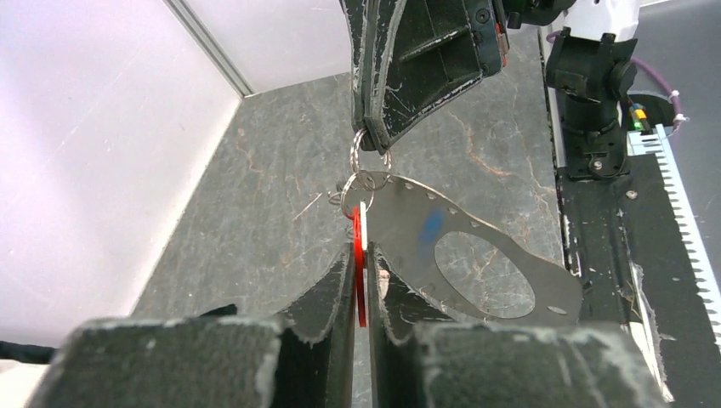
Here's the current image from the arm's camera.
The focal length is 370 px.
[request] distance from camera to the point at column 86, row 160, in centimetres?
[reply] The point at column 86, row 160 sits about 63.9 centimetres away.
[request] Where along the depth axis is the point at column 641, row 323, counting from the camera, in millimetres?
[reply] Roughly 369 millimetres from the viewpoint.
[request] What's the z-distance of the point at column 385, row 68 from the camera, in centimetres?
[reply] Maybe 12.9 centimetres.
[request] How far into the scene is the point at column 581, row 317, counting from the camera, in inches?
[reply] The camera is 15.4 inches from the point at column 581, row 317.
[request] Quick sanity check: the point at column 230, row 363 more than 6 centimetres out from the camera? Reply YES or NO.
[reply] NO
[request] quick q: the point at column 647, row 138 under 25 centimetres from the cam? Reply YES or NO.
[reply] NO
